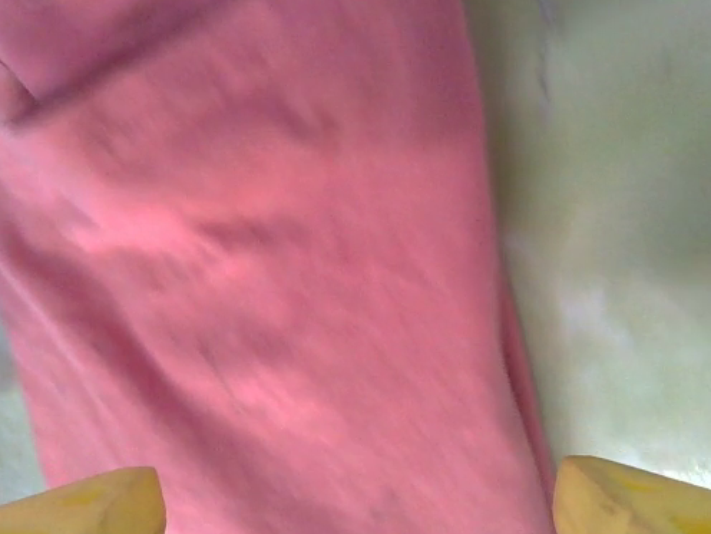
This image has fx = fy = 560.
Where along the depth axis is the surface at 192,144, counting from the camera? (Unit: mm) About 167 millimetres
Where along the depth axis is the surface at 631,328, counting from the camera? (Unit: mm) About 123 millimetres
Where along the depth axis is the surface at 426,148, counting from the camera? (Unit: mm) About 134 millimetres
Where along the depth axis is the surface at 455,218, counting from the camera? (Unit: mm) About 134 millimetres
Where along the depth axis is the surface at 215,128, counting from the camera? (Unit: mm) About 162 millimetres
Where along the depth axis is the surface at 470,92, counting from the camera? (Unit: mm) About 125 millimetres
